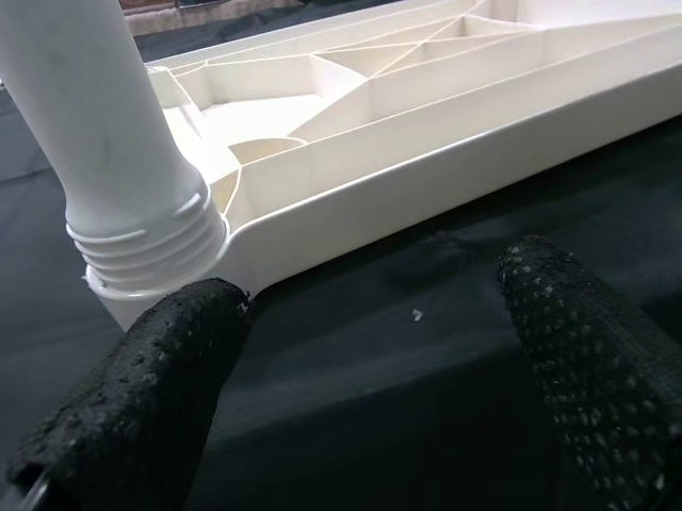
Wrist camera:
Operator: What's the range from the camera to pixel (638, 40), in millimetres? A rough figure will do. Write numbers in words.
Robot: two hundred twenty-nine millimetres
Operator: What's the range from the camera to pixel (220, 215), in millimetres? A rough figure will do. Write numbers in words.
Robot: one hundred fifty millimetres
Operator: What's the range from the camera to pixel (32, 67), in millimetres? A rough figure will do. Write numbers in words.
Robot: one hundred three millimetres
